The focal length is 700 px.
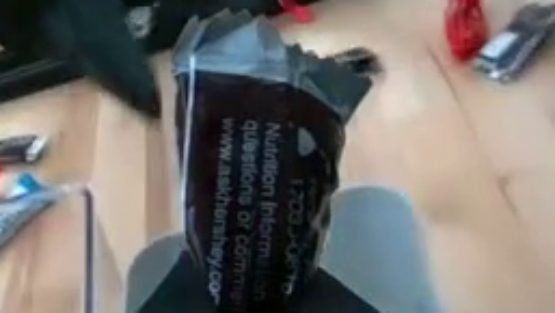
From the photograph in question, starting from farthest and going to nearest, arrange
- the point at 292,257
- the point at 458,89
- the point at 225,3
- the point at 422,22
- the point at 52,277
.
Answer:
the point at 422,22 → the point at 458,89 → the point at 52,277 → the point at 225,3 → the point at 292,257

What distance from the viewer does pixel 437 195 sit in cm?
43.3

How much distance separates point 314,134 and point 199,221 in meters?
0.018

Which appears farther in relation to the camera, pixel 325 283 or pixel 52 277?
pixel 52 277

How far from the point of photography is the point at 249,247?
0.288 feet

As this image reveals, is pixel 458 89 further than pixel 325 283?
Yes

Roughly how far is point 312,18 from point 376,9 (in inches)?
2.19

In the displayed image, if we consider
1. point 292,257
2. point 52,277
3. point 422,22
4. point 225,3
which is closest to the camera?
point 292,257

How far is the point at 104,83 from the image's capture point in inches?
7.04

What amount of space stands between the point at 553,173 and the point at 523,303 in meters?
0.093

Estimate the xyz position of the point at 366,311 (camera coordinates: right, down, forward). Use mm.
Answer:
(10, 18, 85)

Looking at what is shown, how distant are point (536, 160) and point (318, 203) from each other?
1.230 ft

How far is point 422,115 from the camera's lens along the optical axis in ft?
1.609

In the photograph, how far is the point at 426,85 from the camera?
51.3 cm

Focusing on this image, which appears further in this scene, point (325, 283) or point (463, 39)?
point (463, 39)

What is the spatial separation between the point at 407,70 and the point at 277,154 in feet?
1.509

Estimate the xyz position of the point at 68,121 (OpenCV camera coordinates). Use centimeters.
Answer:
(-18.4, -3.0, 59.5)

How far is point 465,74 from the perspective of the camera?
0.513 m

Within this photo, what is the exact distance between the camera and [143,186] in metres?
0.506

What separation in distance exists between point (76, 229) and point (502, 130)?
29.2cm

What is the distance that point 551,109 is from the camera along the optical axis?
465 millimetres

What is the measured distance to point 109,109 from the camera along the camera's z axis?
23.44 inches

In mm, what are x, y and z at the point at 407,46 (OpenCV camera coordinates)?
(96, -84, 556)
